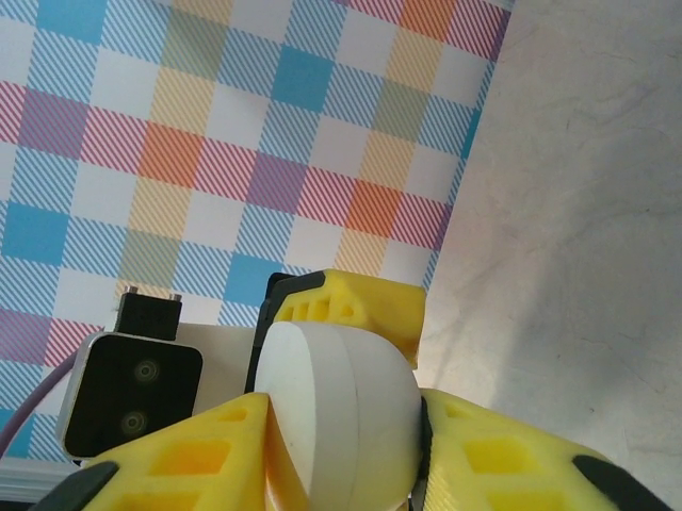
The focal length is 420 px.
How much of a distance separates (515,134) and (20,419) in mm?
640

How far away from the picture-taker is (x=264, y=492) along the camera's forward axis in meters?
0.085

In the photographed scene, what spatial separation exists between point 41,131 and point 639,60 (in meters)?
0.779

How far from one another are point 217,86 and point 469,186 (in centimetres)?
43.2

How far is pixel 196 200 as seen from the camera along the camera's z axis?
2.262ft

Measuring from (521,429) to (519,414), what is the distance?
433mm

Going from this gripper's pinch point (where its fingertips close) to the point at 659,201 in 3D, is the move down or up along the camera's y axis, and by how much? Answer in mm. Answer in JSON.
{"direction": "up", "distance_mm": 82}

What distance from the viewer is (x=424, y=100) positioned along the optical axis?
72.6 cm

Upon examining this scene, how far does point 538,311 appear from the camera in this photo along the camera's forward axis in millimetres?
456

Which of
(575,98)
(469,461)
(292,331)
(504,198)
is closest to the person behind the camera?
(469,461)

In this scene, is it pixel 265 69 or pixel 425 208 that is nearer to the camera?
pixel 265 69

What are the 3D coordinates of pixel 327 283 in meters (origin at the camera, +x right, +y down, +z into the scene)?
(-0.003, 0.008, 0.132)

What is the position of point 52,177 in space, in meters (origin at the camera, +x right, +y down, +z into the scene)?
(-0.442, -0.125, 0.647)

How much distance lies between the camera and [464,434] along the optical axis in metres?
0.070

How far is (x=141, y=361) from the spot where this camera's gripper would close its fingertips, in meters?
0.091

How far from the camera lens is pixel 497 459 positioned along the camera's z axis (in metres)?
0.070

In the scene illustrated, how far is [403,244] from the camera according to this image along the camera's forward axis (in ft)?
2.512

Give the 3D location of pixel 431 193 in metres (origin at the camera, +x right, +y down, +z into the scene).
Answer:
(0.172, -0.116, 0.758)

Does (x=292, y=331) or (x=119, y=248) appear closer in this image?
(x=292, y=331)

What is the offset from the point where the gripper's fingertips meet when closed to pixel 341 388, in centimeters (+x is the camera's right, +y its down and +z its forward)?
(0.0, -1.1, -1.5)

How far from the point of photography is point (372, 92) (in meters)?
0.709

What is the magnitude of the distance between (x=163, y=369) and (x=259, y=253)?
1.891 ft

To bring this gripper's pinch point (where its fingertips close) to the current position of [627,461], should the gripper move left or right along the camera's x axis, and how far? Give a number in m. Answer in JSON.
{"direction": "right", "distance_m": 0.226}

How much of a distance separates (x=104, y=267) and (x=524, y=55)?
0.726 m

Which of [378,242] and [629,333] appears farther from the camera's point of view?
[378,242]

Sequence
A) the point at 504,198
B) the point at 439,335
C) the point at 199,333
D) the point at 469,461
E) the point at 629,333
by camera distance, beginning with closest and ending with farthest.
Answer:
the point at 469,461, the point at 199,333, the point at 629,333, the point at 504,198, the point at 439,335

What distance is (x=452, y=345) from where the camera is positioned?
2.002 ft
